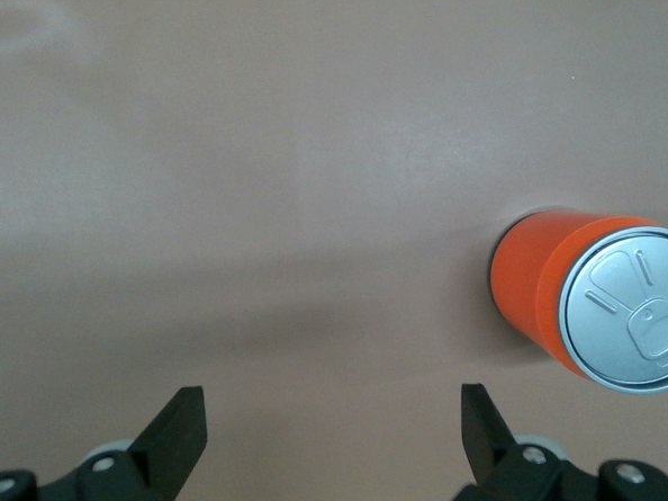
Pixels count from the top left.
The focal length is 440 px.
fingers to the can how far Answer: 35.4 centimetres
